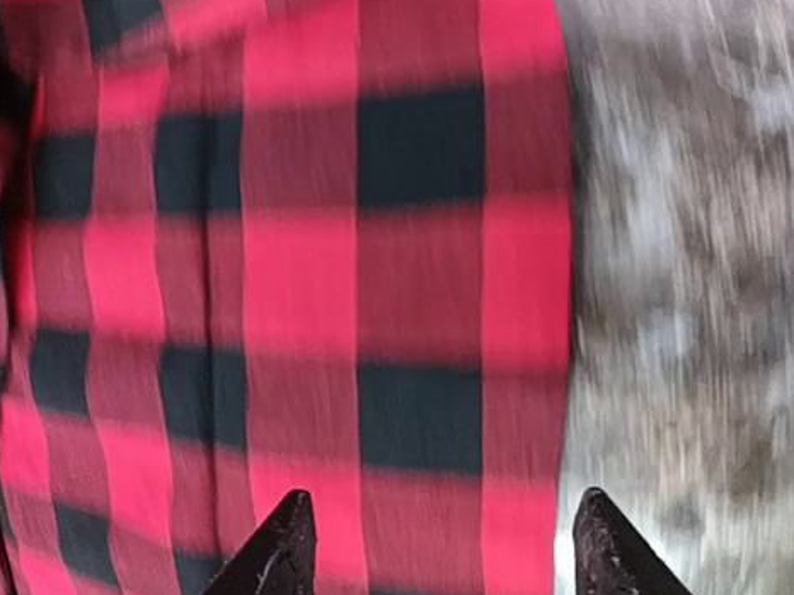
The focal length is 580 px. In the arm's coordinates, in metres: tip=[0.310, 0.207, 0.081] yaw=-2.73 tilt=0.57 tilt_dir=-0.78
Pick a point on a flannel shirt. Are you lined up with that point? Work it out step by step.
Flannel shirt: pixel (244, 161)
Going straight down, the gripper lands at: (500, 421)
Error right in the picture ≈ -0.084 m
Error up in the picture ≈ 0.079 m
Picture right, in the arm's axes = (cos(yaw), sin(yaw)) = (cos(-2.73), sin(-2.73)) = (-0.916, -0.400)
Picture up, in the arm's axes = (-sin(yaw), cos(yaw)) = (0.400, -0.916)
Move = error right × picture right + error up × picture up = -0.084 × (-0.916, -0.400) + 0.079 × (0.400, -0.916) = (0.109, -0.039) m
New position = tip + move = (0.310, 0.207) + (0.109, -0.039) = (0.419, 0.168) m
Distance to move = √(0.109² + (-0.039)²) = 0.116 m
Lined up (within 0.02 m)? 0.116 ≥ 0.02, so no
